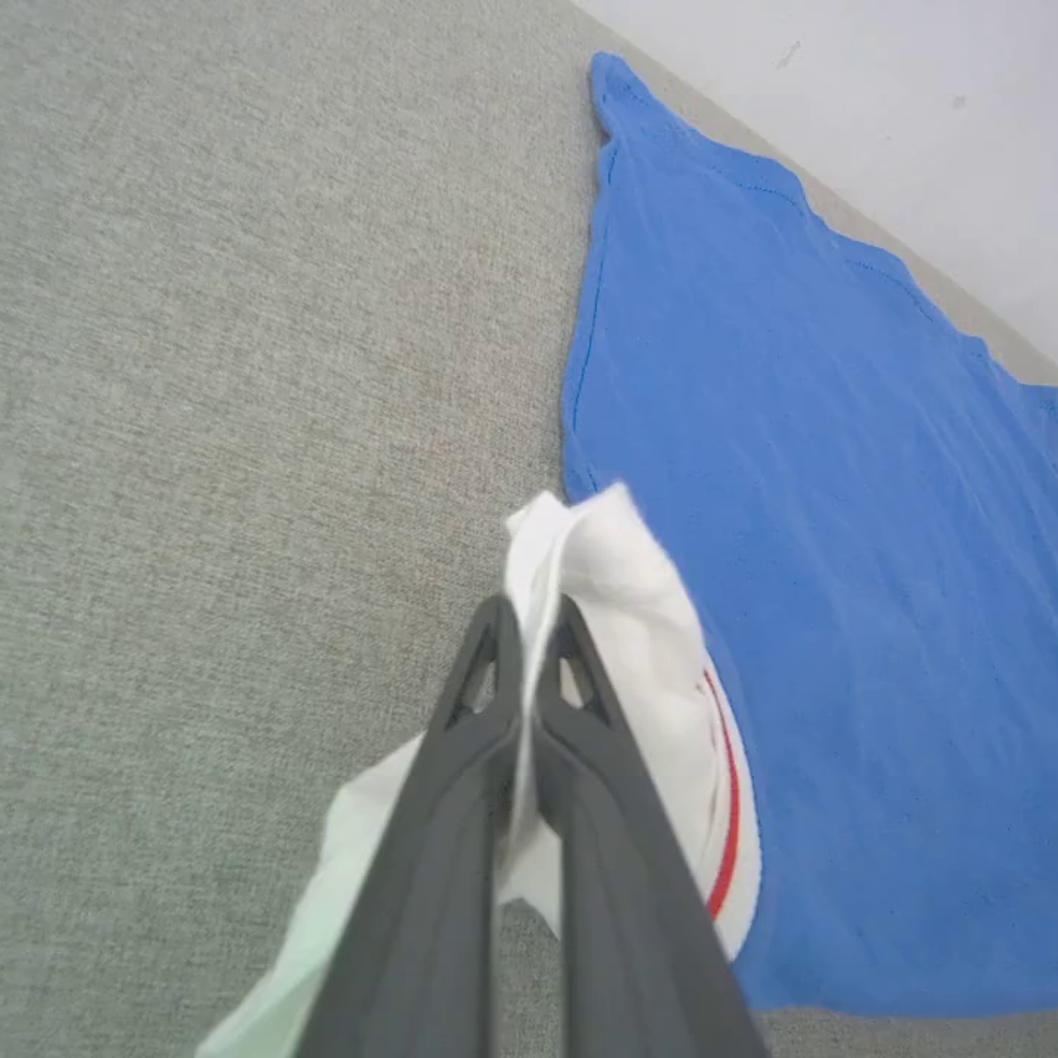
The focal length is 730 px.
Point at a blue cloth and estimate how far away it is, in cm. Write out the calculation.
Location: (861, 479)
Opposite edges: (724, 148), (1024, 1009)
Apparent size = sqrt((1024 - 724)**2 + (1009 - 148)**2) = 912 px
True size ~ 34.7 cm
Depth = focal length * true size / apparent size = 730 * 34.7 / 912 = 27.8 cm
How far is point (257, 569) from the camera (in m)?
0.161
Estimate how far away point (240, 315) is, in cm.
17.9
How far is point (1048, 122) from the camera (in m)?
0.527
